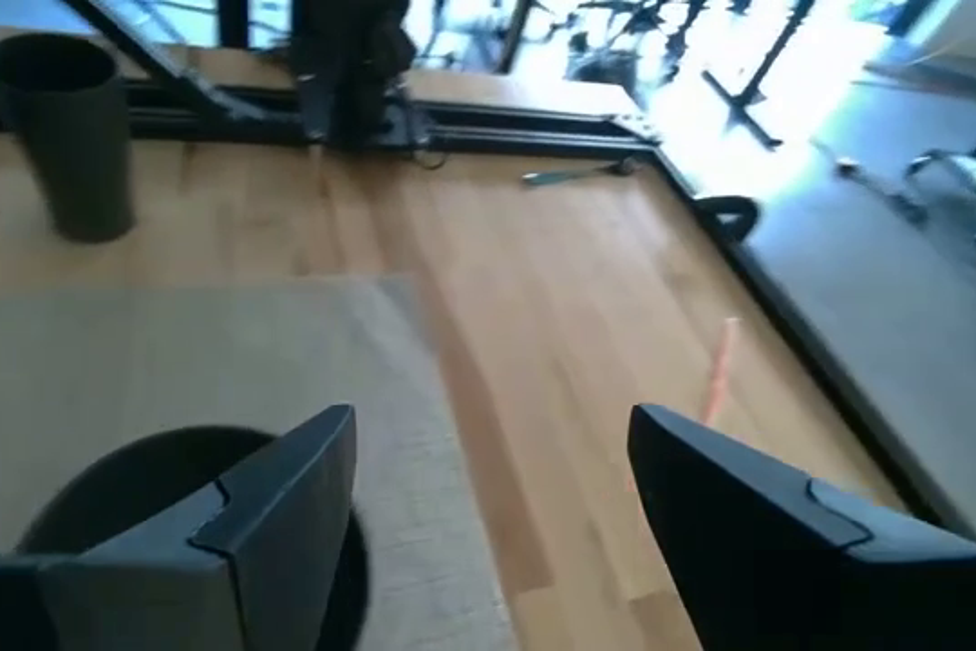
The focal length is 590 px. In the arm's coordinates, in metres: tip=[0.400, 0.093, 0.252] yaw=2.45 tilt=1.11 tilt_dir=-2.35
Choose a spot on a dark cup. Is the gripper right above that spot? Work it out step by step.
Dark cup: at (64, 134)
Where the gripper would land: below the picture
Error right in the picture ~ -0.241 m
Error up in the picture ~ 0.288 m
Picture right, in the arm's axes = (cos(yaw), sin(yaw)) = (cos(2.45), sin(2.45)) = (-0.770, 0.638)
Picture up, in the arm's axes = (-sin(yaw), cos(yaw)) = (-0.638, -0.770)
Move = error right * picture right + error up * picture up = -0.241 * (-0.770, 0.638) + 0.288 * (-0.638, -0.770) = (0.002, -0.376) m
Goal = tip + move = (0.400, 0.093) + (0.002, -0.376) = (0.402, -0.283) m
Distance to move = sqrt(0.002**2 + (-0.376)**2) = 0.376 m
Lined up (within 0.02 m)? 0.376 >= 0.02, so no
